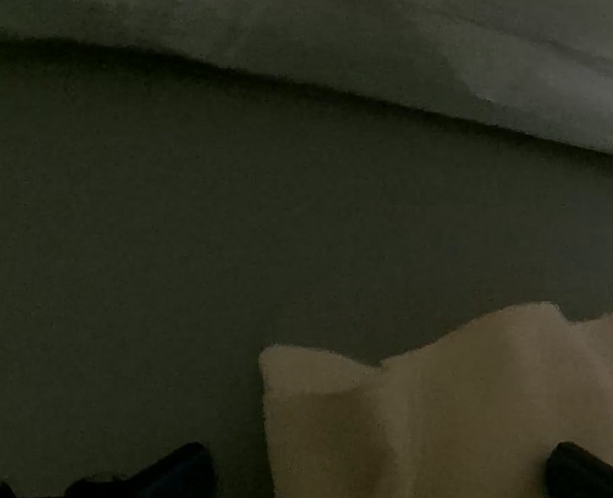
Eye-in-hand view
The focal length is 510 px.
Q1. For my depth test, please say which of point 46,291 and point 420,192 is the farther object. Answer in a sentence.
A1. Point 420,192 is farther.

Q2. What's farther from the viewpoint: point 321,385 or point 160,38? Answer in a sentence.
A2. It's point 160,38.

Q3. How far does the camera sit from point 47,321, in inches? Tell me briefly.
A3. 6.5 inches, roughly.

